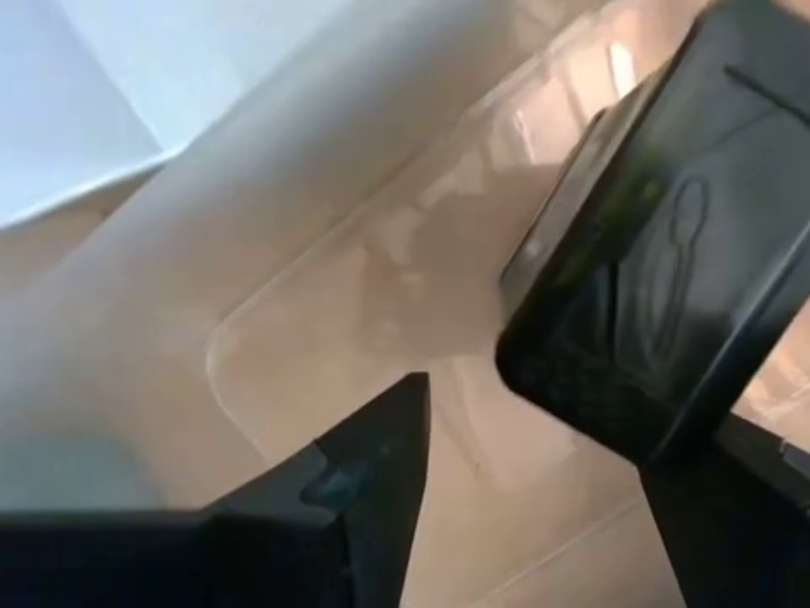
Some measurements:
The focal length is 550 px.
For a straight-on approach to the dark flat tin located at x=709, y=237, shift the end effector 0.02 m right and 0.04 m up.
